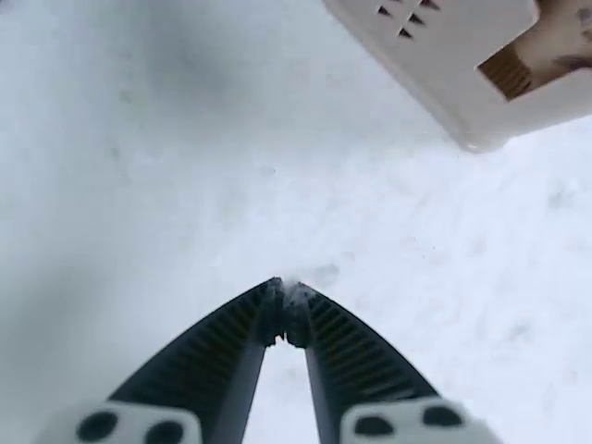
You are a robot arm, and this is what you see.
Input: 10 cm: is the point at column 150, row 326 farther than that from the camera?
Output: yes
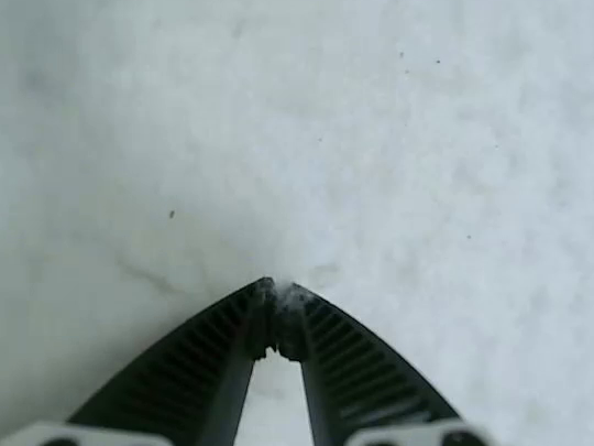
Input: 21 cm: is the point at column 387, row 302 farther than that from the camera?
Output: no
